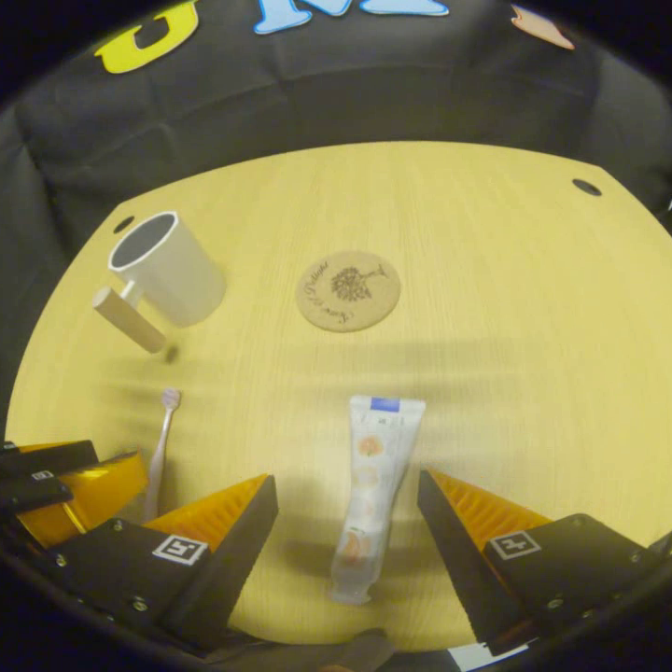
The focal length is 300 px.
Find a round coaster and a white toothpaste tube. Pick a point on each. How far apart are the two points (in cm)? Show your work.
Round coaster: at (348, 287), depth ≈ 24.5 cm
White toothpaste tube: at (372, 437), depth ≈ 16.5 cm
Offset in the image plane ≈ 11.5 cm
Depth offset = 24.5 - 16.5 = 8.0 cm
Total distance = √(offset in the image plane² + depth offset²) = √(11.5² + 8.0²) = 14.0 cm
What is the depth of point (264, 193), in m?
0.36
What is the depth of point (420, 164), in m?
0.35
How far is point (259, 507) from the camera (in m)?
0.12
